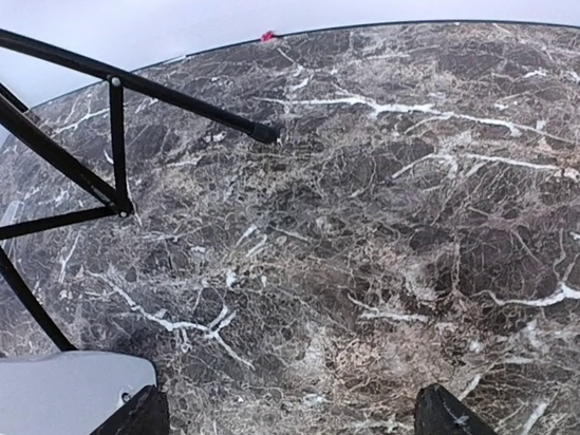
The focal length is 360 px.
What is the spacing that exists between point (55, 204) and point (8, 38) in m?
0.317

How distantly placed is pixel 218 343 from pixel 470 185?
0.783 feet

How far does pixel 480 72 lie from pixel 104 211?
0.411 metres

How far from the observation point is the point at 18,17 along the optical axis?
461 millimetres

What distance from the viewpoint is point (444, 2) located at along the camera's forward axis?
0.366 metres

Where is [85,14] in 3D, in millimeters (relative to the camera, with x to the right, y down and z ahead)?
(-333, -333, 462)

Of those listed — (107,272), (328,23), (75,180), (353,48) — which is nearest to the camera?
(75,180)

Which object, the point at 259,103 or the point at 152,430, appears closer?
the point at 152,430

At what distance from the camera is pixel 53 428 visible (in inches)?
6.59

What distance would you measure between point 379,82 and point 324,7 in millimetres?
158

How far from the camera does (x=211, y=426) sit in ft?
0.792

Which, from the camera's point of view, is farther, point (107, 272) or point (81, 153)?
point (81, 153)

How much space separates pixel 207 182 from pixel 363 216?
0.162 metres

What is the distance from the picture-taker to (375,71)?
0.356 meters

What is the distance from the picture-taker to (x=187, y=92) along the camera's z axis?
44.5 cm

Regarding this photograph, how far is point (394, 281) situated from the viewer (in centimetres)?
25.2

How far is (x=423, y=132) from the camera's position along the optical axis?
303mm

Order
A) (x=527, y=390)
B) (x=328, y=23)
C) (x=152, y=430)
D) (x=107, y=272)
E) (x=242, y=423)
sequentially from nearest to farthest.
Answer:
(x=152, y=430) < (x=527, y=390) < (x=242, y=423) < (x=107, y=272) < (x=328, y=23)

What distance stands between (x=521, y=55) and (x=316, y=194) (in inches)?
10.79

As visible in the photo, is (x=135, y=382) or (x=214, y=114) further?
(x=214, y=114)

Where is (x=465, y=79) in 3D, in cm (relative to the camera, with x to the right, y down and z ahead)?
(17.5, -13.8, 31.5)

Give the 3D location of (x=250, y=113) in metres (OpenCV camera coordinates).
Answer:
(-0.043, -0.114, 0.384)

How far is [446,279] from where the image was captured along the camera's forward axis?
0.240 meters
